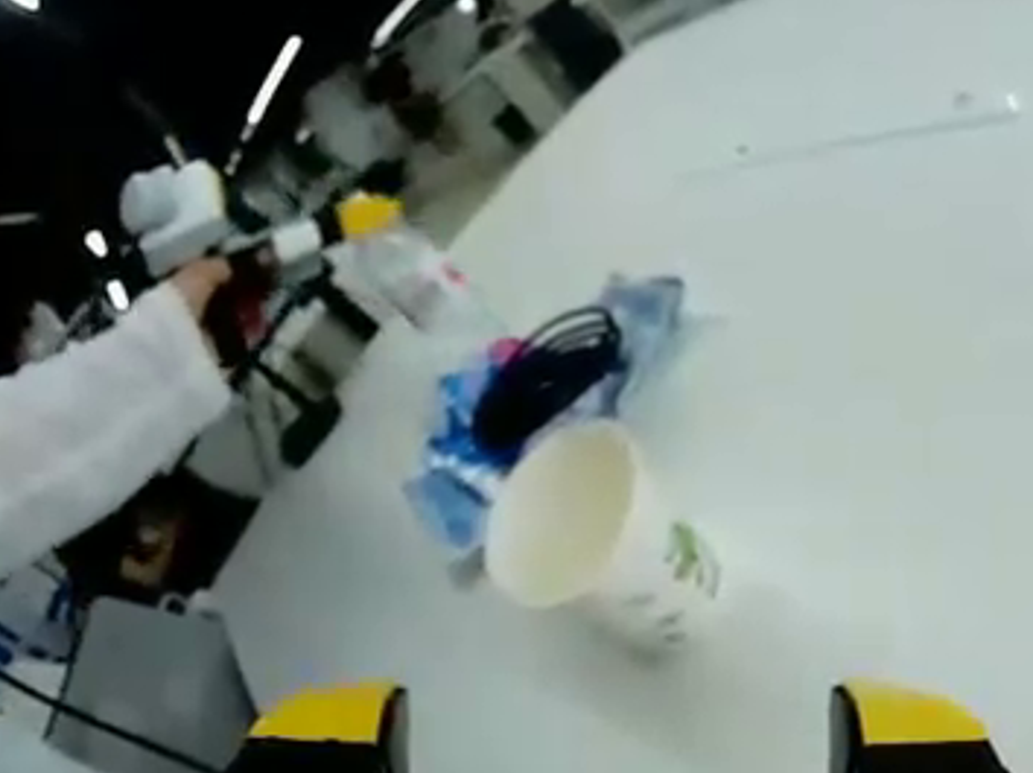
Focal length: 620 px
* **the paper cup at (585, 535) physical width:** 52 mm
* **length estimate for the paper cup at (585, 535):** 90 mm
